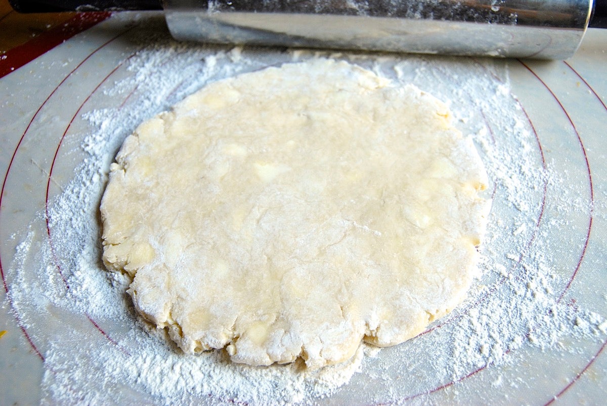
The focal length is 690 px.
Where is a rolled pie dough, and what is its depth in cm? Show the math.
Position in the image: (295, 214)
Edges: (103, 232), (483, 198)
Apparent size = sqrt((483 - 103)^2 + (232 - 198)^2) = 382 px
Physical size: about 19.5 cm
Depth = focal length * physical size / apparent size = 690 * 19.5 / 382 = 35.2 cm
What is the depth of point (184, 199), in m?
0.361
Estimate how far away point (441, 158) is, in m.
0.369
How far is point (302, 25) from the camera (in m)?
0.419
